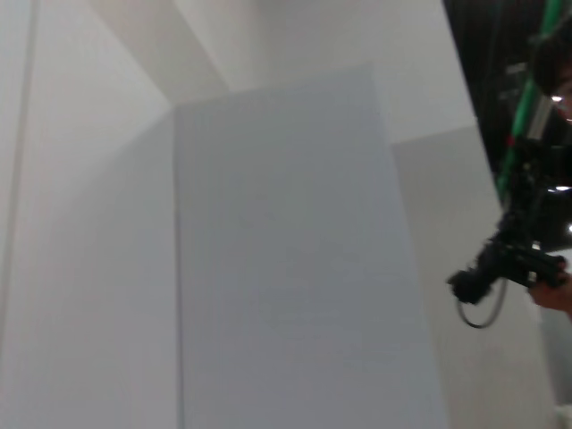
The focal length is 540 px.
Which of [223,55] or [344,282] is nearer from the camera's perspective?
[344,282]

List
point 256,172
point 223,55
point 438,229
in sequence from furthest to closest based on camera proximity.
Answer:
point 438,229 → point 223,55 → point 256,172

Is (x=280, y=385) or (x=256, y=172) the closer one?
(x=280, y=385)

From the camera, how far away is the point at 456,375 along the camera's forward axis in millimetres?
1841

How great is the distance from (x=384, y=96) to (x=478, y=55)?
12.492ft

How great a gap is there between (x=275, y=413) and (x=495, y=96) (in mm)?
5867

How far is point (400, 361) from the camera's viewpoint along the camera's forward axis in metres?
0.82

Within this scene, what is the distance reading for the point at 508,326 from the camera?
1.86 meters

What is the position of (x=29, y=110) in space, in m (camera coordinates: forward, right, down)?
(0.633, -0.288, -0.123)

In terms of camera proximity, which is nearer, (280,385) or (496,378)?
(280,385)

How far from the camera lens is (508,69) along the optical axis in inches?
221.84

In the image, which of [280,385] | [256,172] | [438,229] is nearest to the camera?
[280,385]

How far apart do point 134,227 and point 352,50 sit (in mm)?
1755

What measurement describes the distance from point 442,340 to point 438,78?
1.03 m

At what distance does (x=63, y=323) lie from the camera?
61.4 cm

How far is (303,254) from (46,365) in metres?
0.45

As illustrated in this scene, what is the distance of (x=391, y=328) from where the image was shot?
2.744ft

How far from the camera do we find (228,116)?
104.0 centimetres

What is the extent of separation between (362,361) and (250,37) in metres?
1.69

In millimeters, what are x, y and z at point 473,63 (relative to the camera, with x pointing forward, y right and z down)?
(5603, 1965, -1567)

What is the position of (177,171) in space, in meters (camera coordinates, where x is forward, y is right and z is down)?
(1.020, -0.193, -0.087)

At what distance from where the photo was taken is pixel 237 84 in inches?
72.08

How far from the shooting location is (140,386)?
0.75 m
